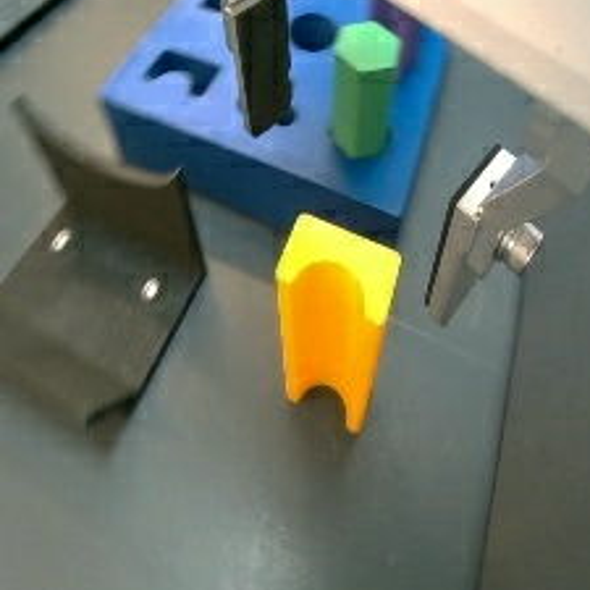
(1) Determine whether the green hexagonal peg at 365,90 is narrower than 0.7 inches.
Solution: Nope
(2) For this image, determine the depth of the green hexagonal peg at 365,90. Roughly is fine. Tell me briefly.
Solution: Maybe 9 inches.
